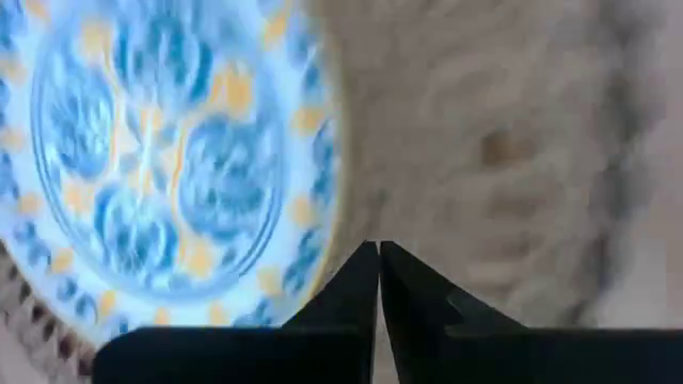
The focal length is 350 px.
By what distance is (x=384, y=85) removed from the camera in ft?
0.436

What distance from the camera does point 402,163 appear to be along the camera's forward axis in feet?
0.445

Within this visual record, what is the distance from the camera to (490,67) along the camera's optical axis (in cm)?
12.1

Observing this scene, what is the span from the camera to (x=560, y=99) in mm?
115

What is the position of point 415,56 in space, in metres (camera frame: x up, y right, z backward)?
(0.051, 0.026, -0.128)

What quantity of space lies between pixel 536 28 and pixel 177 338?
13.4 cm

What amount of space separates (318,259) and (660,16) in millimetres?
142

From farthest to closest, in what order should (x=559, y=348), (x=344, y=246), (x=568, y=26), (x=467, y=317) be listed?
1. (x=344, y=246)
2. (x=568, y=26)
3. (x=467, y=317)
4. (x=559, y=348)

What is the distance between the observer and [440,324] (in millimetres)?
59

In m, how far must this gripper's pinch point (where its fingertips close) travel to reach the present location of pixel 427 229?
0.036

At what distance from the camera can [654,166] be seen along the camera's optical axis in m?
0.111

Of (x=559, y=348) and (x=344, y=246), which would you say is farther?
(x=344, y=246)

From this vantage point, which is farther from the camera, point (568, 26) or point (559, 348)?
point (568, 26)

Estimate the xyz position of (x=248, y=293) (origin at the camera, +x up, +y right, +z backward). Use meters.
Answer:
(-0.048, -0.047, -0.167)

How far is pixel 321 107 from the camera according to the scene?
0.461 ft

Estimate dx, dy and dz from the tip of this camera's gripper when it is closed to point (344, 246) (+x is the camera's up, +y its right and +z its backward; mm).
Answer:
(-4, -11, -39)

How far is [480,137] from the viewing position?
0.126 m

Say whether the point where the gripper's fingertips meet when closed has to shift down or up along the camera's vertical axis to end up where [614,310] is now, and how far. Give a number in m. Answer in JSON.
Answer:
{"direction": "down", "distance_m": 0.023}

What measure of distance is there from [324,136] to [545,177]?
0.274 ft

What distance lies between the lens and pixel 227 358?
3.5cm

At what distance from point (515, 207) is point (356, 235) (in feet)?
0.203

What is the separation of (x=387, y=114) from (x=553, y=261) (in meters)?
0.082

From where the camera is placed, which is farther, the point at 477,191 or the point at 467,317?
the point at 477,191

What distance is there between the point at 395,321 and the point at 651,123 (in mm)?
104

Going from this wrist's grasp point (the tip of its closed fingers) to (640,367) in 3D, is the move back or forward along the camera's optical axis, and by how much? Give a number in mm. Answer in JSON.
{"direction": "back", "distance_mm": 74}

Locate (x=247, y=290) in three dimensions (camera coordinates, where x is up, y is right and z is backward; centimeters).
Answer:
(-4.7, -4.7, -16.7)

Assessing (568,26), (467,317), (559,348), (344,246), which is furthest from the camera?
(344,246)
